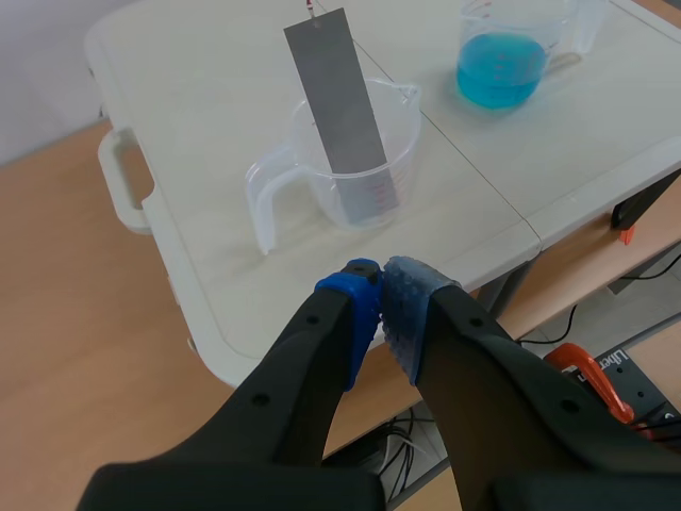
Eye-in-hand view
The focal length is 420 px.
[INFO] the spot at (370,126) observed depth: 12.5 inches
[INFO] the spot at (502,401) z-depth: 2.9 inches
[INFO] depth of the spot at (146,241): 24.3 inches
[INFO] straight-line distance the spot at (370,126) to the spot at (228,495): 12.0 inches
